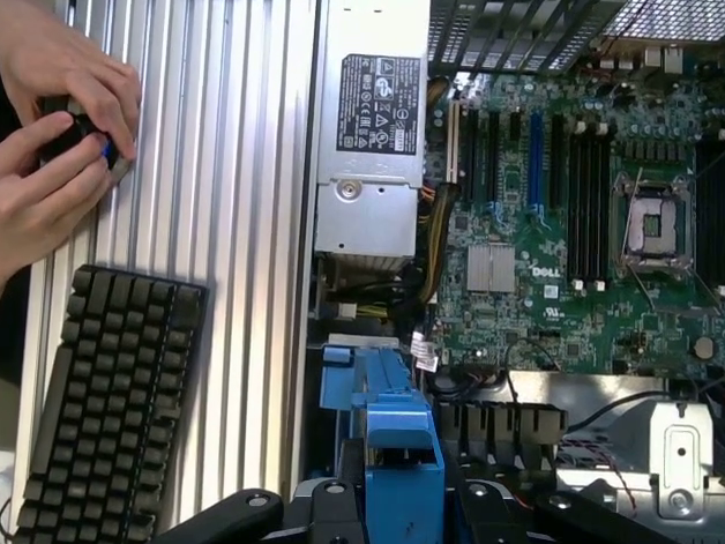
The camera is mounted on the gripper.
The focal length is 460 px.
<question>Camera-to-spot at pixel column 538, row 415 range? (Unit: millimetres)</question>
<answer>approx. 342 mm</answer>
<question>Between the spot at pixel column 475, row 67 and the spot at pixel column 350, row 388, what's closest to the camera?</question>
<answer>the spot at pixel column 350, row 388</answer>
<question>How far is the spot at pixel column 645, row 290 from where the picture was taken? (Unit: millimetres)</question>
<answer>approx. 384 mm</answer>
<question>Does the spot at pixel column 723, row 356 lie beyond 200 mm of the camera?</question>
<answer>yes</answer>
